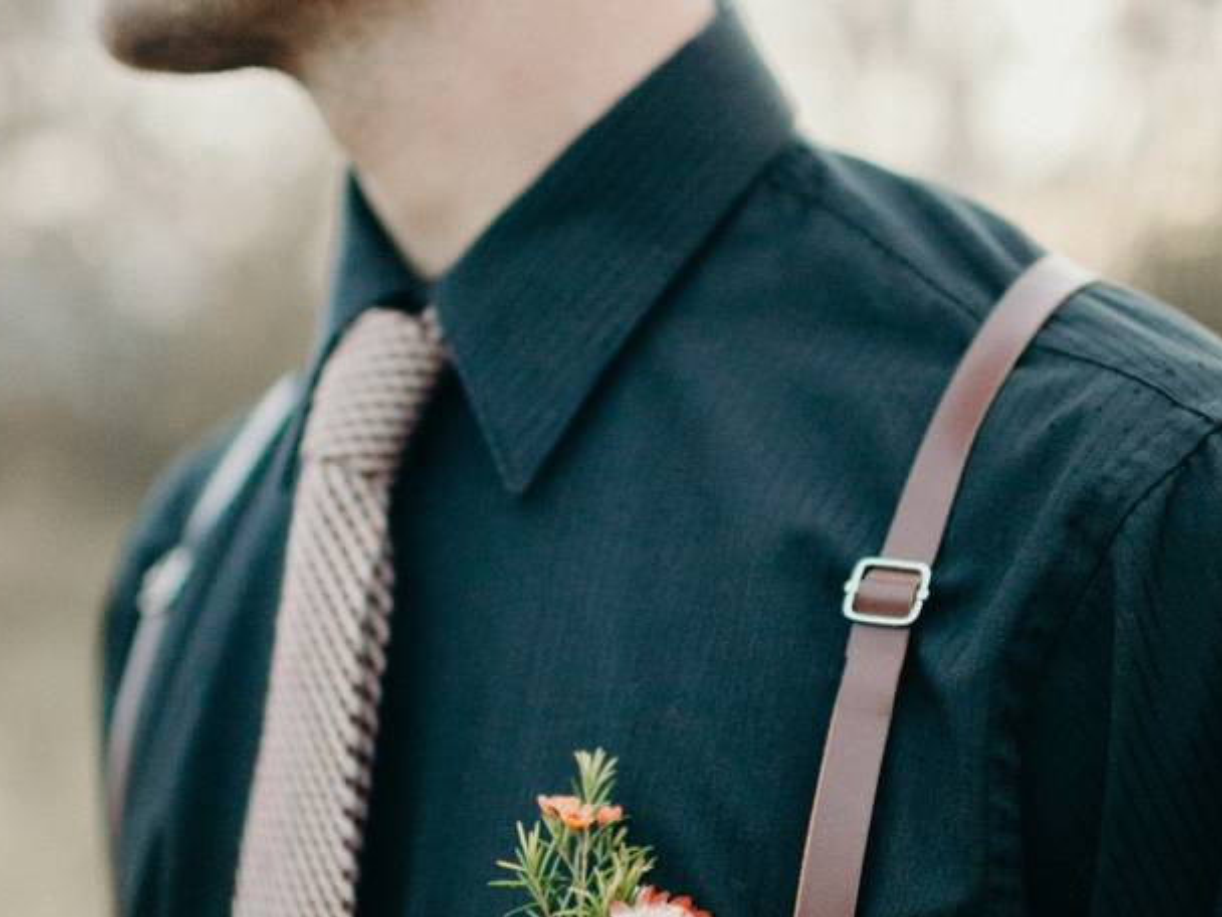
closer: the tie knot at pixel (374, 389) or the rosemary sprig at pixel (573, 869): the rosemary sprig
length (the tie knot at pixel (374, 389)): 5.1 cm
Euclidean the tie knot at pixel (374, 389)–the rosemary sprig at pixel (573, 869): 16.2 cm
